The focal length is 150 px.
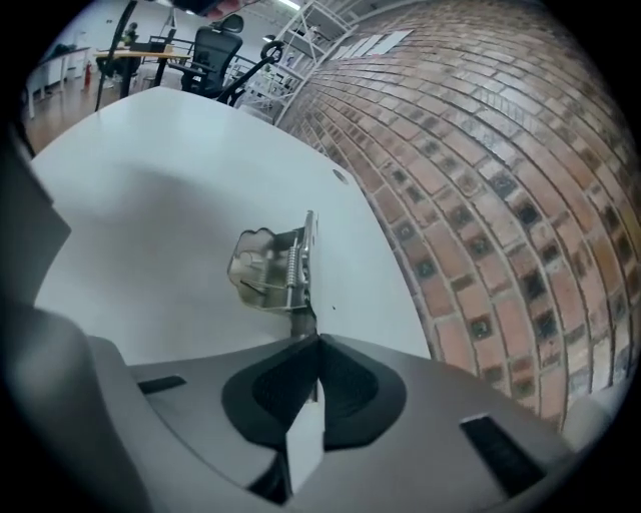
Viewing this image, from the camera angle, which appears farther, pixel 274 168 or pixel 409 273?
pixel 409 273

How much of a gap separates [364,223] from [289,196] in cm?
17.1

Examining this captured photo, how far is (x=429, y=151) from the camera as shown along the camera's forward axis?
0.932 ft

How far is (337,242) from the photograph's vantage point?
20.3 centimetres

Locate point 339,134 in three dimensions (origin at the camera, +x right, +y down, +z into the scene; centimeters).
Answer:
(8.9, -54.3, 58.4)

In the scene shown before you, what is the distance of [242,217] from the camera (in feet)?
0.42

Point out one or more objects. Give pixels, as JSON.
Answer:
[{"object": "clip", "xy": [272, 270]}]

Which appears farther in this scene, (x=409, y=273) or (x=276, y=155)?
(x=409, y=273)

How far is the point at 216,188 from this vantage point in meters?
0.12

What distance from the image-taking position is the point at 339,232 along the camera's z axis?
220mm

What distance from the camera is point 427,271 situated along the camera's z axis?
0.27 metres

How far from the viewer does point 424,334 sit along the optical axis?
240 mm

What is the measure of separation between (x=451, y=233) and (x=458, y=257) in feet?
0.16

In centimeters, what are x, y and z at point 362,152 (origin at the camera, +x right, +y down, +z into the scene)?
(14.9, -35.2, 46.2)

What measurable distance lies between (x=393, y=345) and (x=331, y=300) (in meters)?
0.12

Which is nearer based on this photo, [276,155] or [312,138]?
[276,155]

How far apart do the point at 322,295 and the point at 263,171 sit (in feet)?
0.58

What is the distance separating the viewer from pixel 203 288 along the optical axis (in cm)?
8.3
